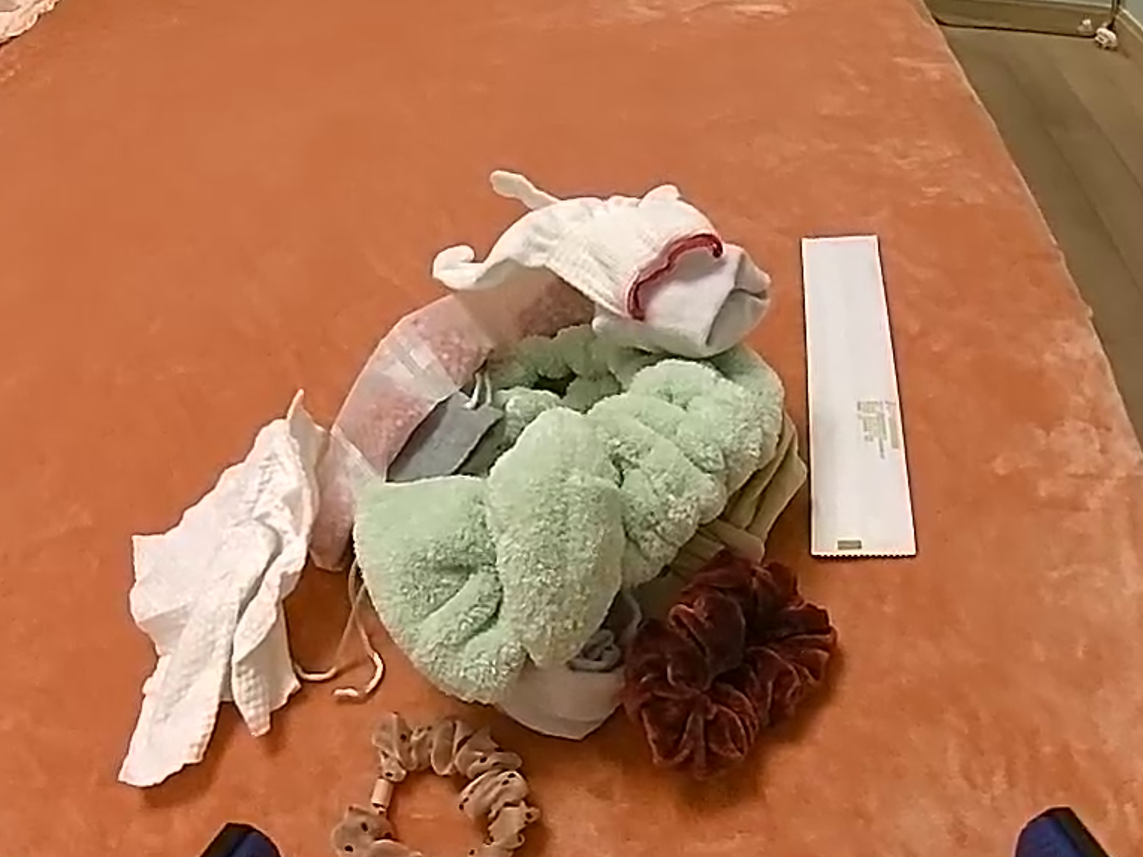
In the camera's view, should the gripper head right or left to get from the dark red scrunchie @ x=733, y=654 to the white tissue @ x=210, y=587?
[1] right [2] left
2
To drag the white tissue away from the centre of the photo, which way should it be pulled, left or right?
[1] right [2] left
2
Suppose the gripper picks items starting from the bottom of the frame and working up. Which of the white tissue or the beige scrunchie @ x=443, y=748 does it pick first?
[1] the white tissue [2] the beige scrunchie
2
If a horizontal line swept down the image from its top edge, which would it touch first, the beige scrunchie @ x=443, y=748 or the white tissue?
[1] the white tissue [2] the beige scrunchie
1
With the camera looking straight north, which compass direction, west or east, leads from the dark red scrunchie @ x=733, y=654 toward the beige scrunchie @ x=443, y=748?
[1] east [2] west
2
